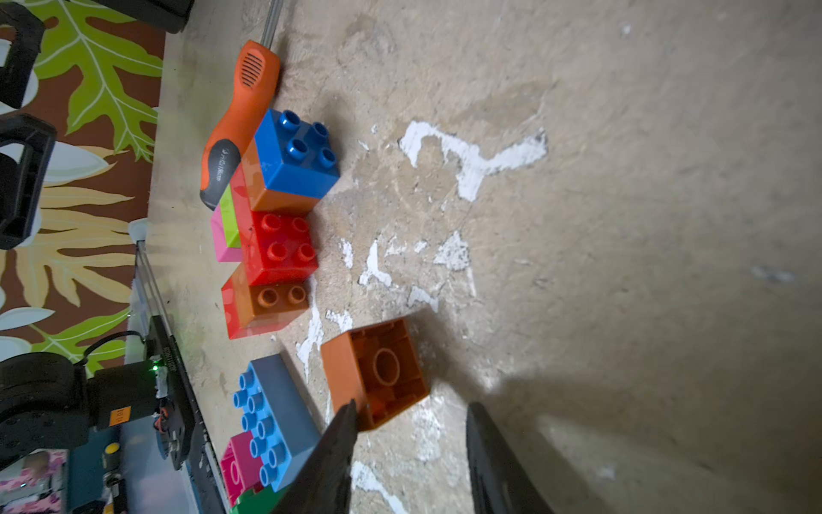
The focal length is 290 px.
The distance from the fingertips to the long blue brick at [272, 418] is 11 cm.
